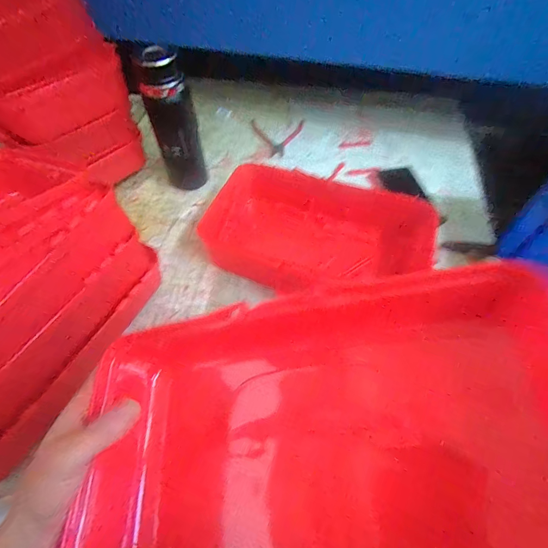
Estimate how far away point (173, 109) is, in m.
0.54
